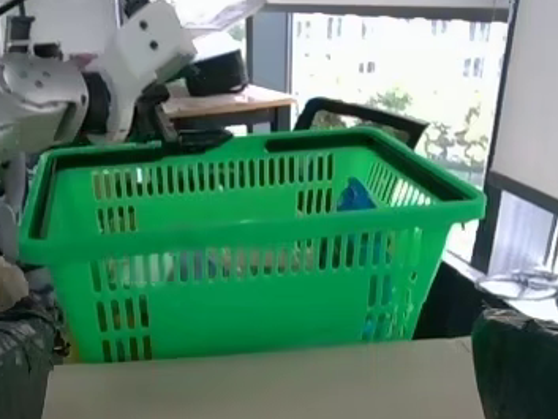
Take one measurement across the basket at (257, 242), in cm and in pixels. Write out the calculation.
True size ≈ 35.6 cm
Edge pixels: (26, 260), (450, 228)
Apparent size = √((450 - 26)² + (260 - 228)²) = 425 px
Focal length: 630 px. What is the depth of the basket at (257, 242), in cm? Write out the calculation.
Depth = focal length · true size / apparent size = 630 · 35.6 / 425 = 52.8 cm
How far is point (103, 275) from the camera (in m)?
0.52
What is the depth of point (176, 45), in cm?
41.6
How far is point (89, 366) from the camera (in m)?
0.54
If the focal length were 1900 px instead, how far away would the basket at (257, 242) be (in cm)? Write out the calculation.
Depth = focal length · true size / apparent size = 1900 · 35.6 / 425 = 159.2 cm
